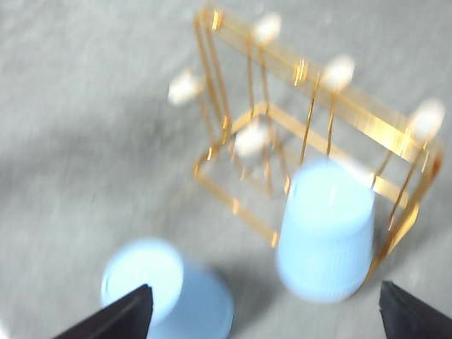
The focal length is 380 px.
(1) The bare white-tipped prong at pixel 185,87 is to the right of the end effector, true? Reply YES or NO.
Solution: NO
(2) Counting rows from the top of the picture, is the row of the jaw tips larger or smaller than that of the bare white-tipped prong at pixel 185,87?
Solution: larger
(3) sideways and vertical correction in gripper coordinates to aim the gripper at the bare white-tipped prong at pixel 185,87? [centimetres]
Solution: 6.5 centimetres left, then 4.7 centimetres up
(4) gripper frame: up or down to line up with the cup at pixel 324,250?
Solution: down
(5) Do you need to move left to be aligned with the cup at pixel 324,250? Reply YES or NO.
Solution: NO
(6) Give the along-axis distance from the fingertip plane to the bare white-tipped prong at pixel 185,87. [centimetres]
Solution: ~21.5 centimetres
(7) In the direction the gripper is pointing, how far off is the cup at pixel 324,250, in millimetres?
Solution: ~120 millimetres
